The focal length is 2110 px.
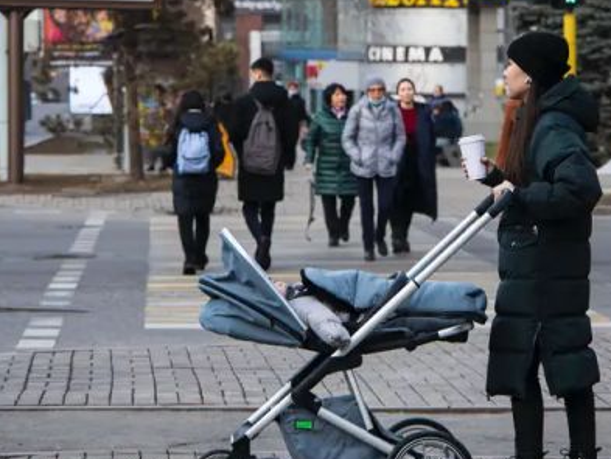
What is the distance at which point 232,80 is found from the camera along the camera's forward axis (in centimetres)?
5925

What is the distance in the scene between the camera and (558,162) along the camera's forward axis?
7849 mm

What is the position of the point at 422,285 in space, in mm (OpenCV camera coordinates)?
(435, 209, 7858)

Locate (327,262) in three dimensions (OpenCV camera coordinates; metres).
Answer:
(0.21, 0.32, 20.36)

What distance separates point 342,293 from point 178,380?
155 inches

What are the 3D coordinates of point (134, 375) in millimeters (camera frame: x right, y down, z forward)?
(-959, 820, 11841)

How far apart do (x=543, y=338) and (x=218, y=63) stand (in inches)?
1462

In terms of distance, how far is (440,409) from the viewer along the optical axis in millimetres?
10645

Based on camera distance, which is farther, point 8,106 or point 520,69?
point 8,106

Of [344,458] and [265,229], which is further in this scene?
[265,229]

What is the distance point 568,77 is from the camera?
26.7 feet

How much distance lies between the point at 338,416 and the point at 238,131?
36.4 ft

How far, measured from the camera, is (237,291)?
7.74 meters

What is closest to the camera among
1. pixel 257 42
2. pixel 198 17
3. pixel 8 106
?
pixel 8 106

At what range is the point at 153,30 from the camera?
137ft

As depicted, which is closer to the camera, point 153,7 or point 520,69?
point 520,69

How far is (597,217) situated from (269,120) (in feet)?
34.4

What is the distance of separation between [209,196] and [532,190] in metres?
11.1

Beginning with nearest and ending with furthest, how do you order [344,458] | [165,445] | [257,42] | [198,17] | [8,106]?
1. [344,458]
2. [165,445]
3. [8,106]
4. [198,17]
5. [257,42]

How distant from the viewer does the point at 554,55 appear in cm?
797

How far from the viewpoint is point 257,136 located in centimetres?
1886

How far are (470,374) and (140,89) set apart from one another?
25.8 m

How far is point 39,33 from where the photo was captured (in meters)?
47.9
